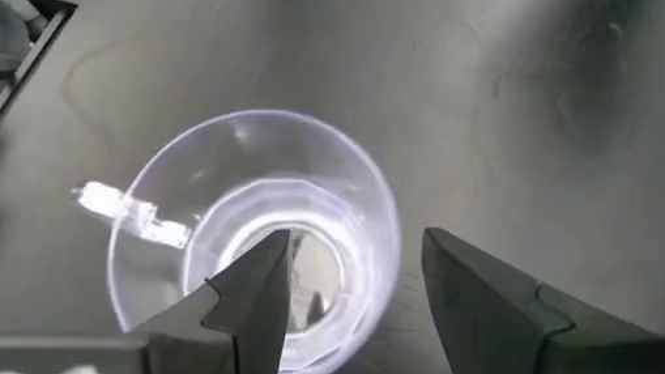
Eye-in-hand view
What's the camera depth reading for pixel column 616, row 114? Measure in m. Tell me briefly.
Approximately 0.204 meters.
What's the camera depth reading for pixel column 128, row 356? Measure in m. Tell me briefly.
Approximately 0.034 meters.
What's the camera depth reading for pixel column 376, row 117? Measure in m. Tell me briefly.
Approximately 0.209 meters.
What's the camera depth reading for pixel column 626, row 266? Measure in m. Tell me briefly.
Approximately 0.182 meters.
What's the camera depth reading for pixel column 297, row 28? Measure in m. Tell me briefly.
Approximately 0.228 meters.
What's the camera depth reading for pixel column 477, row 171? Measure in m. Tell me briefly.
Approximately 0.198 meters.
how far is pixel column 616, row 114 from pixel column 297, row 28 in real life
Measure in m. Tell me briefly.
Roughly 0.165 meters in a straight line.
